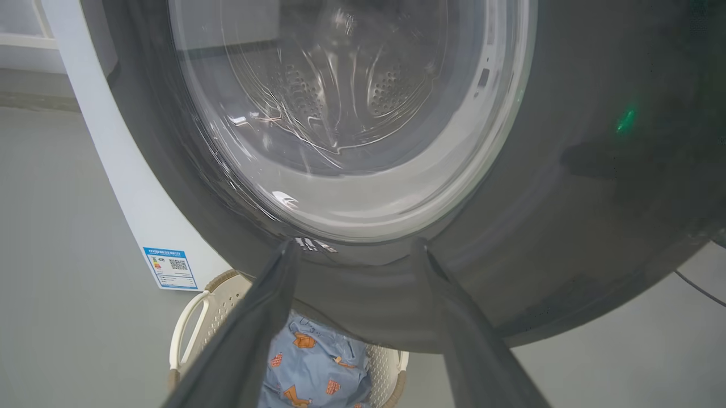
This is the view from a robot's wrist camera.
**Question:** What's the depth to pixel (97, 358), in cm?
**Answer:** 40.7 centimetres

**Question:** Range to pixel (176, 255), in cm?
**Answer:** 44.5 centimetres

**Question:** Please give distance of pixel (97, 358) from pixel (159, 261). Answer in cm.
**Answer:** 16.7 centimetres

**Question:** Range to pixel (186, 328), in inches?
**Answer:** 13.6 inches

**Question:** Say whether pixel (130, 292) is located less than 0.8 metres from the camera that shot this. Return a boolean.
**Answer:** True

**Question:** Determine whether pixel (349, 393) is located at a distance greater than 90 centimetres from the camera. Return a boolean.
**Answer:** False

